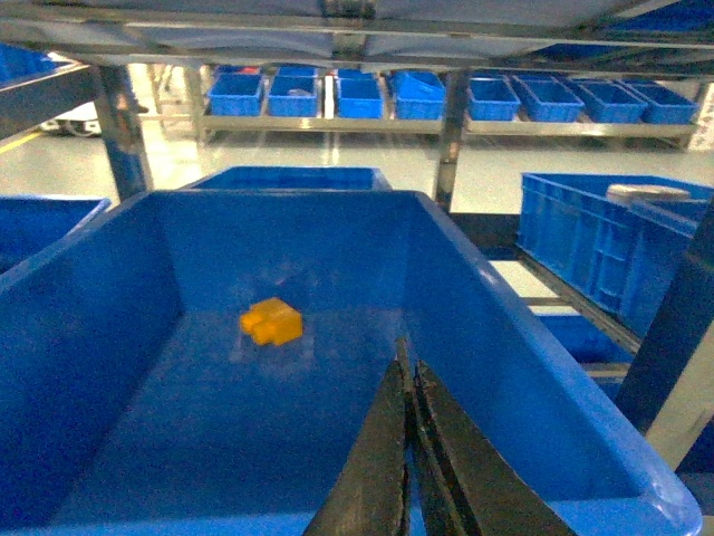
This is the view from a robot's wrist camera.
Question: Please work out how wide the orange-yellow two-stud block at [271, 321] is. Report lengths in millimetres. Roughly is fine.
Answer: 70

Question: What depth would a depth sensor at the camera report for the large blue bin at [147, 418] in millimetres? Roughly is fine.
Answer: 439

Question: Where along the depth axis is the orange-yellow two-stud block at [271, 321], counting from the camera in millimetres? Roughly is fine.
Answer: 547

